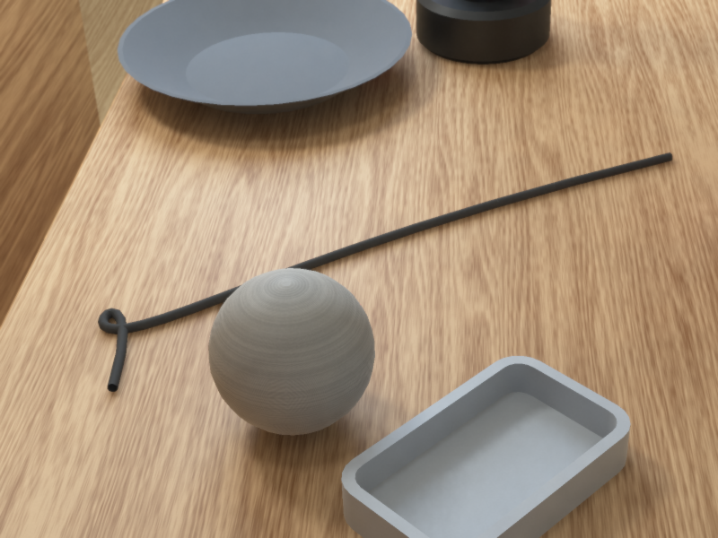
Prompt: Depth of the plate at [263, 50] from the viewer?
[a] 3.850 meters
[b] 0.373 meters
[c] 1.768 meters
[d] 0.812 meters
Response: d

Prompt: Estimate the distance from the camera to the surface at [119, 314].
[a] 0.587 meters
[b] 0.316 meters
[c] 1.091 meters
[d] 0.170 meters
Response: a

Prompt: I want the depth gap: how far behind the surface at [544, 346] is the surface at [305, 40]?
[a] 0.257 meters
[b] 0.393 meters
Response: a

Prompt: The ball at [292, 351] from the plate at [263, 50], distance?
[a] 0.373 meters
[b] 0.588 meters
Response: a

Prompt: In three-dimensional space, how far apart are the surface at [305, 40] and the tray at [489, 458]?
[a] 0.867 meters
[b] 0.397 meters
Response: b

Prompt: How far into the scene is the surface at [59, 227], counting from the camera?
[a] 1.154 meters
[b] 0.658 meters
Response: b

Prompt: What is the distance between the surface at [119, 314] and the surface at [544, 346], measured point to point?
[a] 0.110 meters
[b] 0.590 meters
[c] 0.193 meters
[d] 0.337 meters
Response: c

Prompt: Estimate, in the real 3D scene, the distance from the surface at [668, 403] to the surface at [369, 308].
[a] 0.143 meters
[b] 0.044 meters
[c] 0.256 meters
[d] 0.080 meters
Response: a

